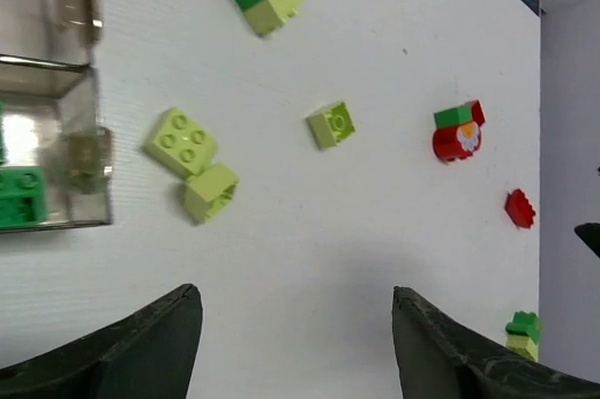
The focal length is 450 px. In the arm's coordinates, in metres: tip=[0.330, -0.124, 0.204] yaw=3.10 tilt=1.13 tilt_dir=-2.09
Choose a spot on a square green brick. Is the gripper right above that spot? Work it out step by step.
Square green brick: at (0, 197)
Going straight down, the gripper lands at: (94, 282)
Error right in the image ≈ -0.056 m
Error up in the image ≈ 0.046 m
Image right, in the arm's axes = (cos(yaw), sin(yaw)) = (cos(3.10), sin(3.10)) = (-0.999, 0.042)
Image up, in the arm's axes = (-sin(yaw), cos(yaw)) = (-0.042, -0.999)
Move = error right × image right + error up × image up = -0.056 × (-0.999, 0.042) + 0.046 × (-0.042, -0.999) = (0.054, -0.048) m
Target = tip + move = (0.330, -0.124) + (0.054, -0.048) = (0.384, -0.172) m
Length of the move = √(0.054² + (-0.048)²) = 0.072 m
Lined up (within 0.02 m)? 0.072 ≥ 0.02, so no
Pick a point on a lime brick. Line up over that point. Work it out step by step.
Lime brick: at (210, 189)
Going straight down, the gripper lands at: (94, 282)
Error right in the image ≈ 0.061 m
Error up in the image ≈ 0.062 m
Image right, in the arm's axes = (cos(yaw), sin(yaw)) = (cos(3.10), sin(3.10)) = (-0.999, 0.042)
Image up, in the arm's axes = (-sin(yaw), cos(yaw)) = (-0.042, -0.999)
Move = error right × image right + error up × image up = 0.061 × (-0.999, 0.042) + 0.062 × (-0.042, -0.999) = (-0.064, -0.059) m
Target = tip + move = (0.330, -0.124) + (-0.064, -0.059) = (0.266, -0.183) m
Length of the move = √((-0.064)² + (-0.059)²) = 0.087 m
Already lined up (within 0.02 m)? 0.087 ≥ 0.02, so no
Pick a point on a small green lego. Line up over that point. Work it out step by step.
Small green lego: at (331, 125)
Going straight down, the gripper lands at: (94, 282)
Error right in the image ≈ 0.189 m
Error up in the image ≈ 0.136 m
Image right, in the arm's axes = (cos(yaw), sin(yaw)) = (cos(3.10), sin(3.10)) = (-0.999, 0.042)
Image up, in the arm's axes = (-sin(yaw), cos(yaw)) = (-0.042, -0.999)
Move = error right × image right + error up × image up = 0.189 × (-0.999, 0.042) + 0.136 × (-0.042, -0.999) = (-0.195, -0.128) m
Target = tip + move = (0.330, -0.124) + (-0.195, -0.128) = (0.135, -0.252) m
Length of the move = √((-0.195)² + (-0.128)²) = 0.233 m
Already lined up (within 0.02 m)? 0.233 ≥ 0.02, so no
